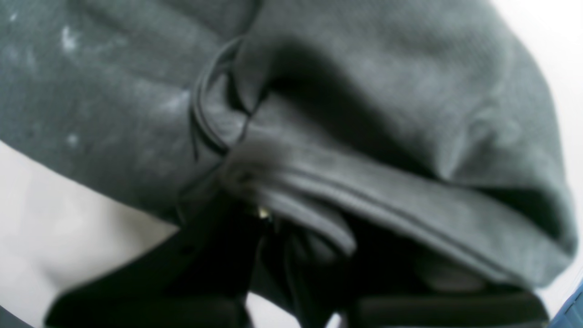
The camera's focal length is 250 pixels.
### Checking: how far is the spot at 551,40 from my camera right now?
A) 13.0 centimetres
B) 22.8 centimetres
A)

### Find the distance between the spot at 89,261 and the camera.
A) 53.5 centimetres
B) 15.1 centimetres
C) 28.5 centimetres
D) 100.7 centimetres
B)

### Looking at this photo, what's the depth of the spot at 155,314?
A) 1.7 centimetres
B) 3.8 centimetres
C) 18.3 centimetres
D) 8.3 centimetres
B)

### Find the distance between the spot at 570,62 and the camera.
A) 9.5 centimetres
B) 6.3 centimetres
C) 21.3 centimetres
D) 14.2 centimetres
D)

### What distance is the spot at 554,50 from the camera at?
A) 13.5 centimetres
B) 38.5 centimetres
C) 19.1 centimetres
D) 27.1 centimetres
A)

